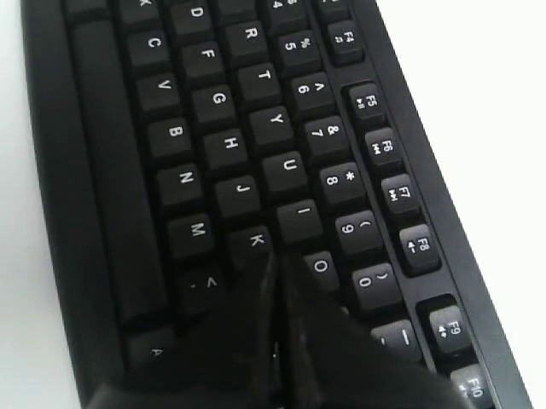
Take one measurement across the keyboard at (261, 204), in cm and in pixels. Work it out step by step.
Real size ≈ 15.0 cm
Opposite edges: (44, 204), (452, 204)
Size in the image = 452 - 44 = 408 px
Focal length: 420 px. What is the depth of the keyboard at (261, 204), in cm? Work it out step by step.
Depth = focal length × real size / size in the image = 420 × 15.0 / 408 = 15.4 cm
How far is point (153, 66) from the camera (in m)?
0.163
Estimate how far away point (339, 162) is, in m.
0.158
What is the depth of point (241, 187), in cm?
15.1
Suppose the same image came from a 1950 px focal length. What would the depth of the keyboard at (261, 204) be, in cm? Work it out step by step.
Depth = focal length × real size / size in the image = 1950 × 15.0 / 408 = 71.7 cm
